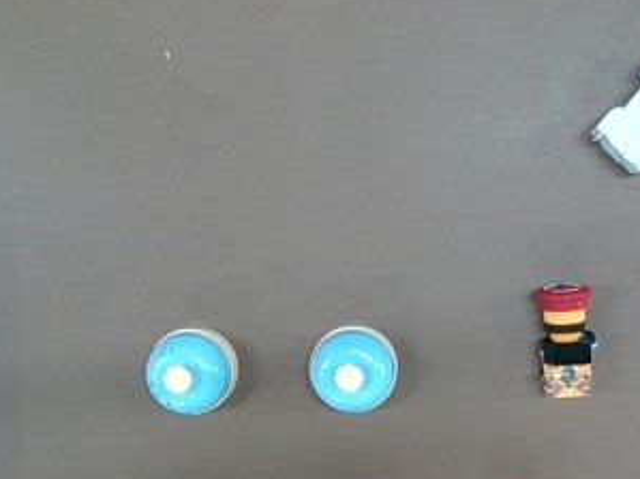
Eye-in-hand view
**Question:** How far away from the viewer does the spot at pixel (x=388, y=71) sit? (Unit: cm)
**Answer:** 59.7 cm

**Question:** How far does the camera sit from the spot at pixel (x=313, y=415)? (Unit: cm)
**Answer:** 61.5 cm

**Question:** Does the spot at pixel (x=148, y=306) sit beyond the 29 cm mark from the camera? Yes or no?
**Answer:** yes

